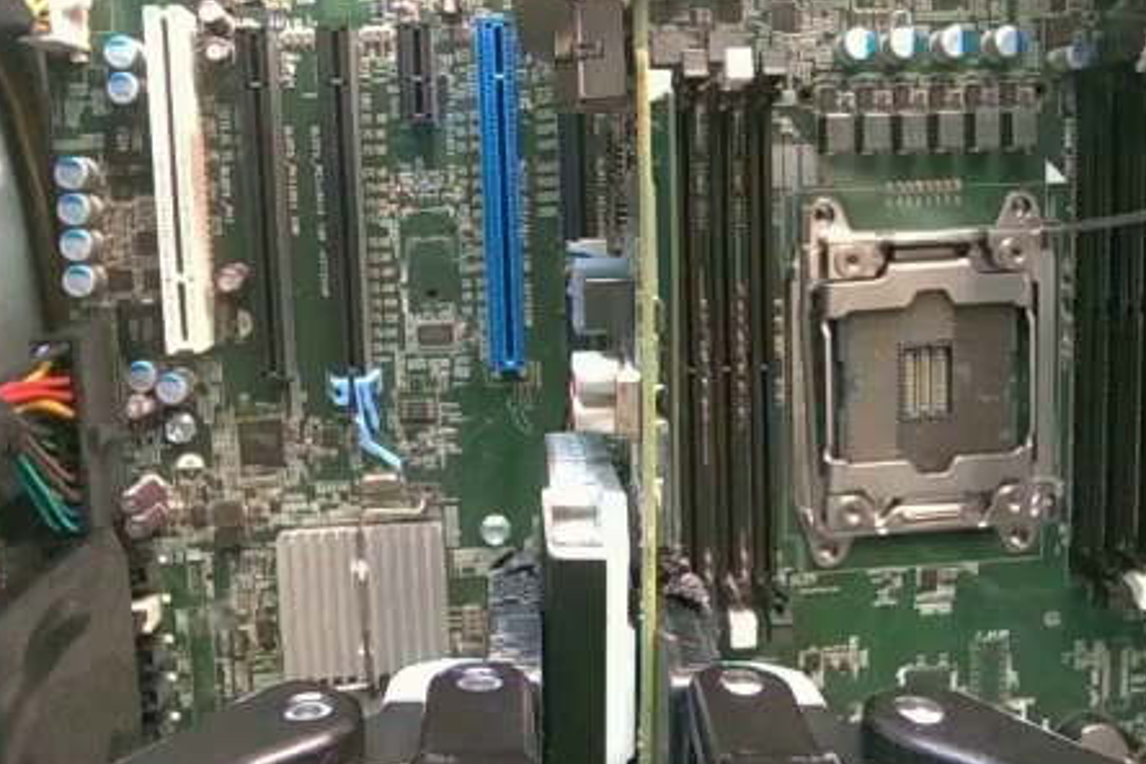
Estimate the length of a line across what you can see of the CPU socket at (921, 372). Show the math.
Real size ≈ 8.2 cm
Edges: (918, 233), (925, 529)
Size in the image = sqrt((925 - 918)^2 + (529 - 233)^2) = 296 px
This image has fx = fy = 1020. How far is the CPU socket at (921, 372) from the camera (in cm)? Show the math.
Distance = focal length * real size / size in the image = 1020 * 8.2 / 296 = 28.3 cm
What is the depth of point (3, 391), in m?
0.22
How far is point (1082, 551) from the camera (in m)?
0.29
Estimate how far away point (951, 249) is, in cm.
27.7
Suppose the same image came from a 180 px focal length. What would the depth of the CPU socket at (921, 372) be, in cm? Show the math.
Distance = focal length * real size / size in the image = 180 * 8.2 / 296 = 5.0 cm
